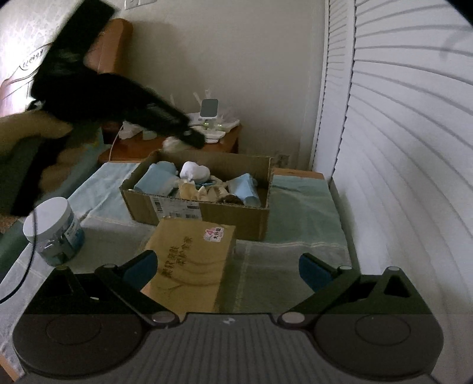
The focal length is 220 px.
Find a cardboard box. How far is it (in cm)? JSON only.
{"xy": [145, 208], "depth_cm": 31.8}
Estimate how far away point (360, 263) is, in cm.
27.4
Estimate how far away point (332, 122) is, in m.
0.599
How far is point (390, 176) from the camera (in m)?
0.218
